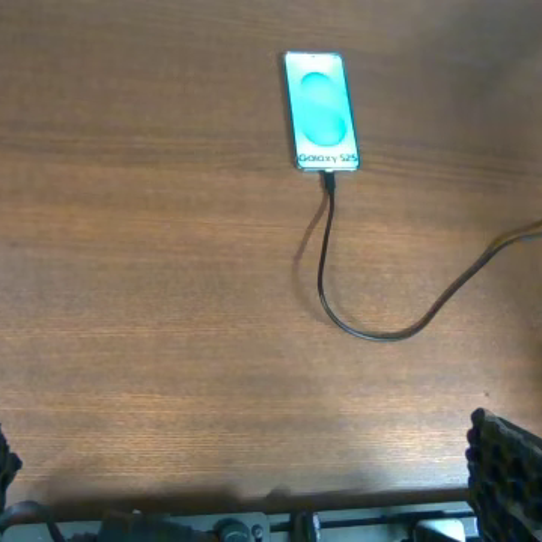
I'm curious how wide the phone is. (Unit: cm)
6.8 cm
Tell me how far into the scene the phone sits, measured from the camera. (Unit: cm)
53.2 cm
